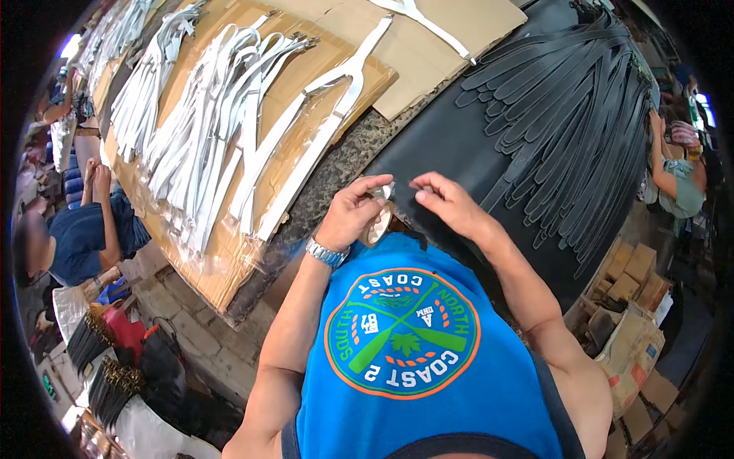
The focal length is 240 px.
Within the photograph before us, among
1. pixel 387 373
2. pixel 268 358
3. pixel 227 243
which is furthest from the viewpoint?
pixel 227 243

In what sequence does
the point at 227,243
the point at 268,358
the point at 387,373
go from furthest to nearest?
the point at 227,243, the point at 268,358, the point at 387,373

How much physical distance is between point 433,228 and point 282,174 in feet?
1.162

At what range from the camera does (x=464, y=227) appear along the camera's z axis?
0.323m

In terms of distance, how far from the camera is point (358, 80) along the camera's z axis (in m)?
0.391

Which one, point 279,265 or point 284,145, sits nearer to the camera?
point 284,145

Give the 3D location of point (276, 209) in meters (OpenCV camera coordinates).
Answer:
(-0.202, -0.067, 0.470)

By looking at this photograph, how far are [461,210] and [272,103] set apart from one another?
1.443 feet

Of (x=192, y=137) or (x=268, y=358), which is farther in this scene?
(x=192, y=137)

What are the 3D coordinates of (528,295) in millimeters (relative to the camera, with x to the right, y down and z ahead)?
(244, 86, 300)

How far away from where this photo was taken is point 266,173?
18.17 inches

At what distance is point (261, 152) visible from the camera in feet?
1.453

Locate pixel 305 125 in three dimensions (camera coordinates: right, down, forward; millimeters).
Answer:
(-136, -237, 430)

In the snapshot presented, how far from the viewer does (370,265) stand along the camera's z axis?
1.192 ft

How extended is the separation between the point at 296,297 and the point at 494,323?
0.273m

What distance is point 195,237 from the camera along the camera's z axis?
49.5cm

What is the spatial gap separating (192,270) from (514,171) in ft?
2.989

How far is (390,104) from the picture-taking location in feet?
1.405

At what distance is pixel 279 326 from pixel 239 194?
32.5 centimetres

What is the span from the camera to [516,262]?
1.002 ft

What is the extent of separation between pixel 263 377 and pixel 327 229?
245mm

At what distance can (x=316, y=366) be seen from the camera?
0.221 meters

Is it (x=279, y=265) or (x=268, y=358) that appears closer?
(x=268, y=358)
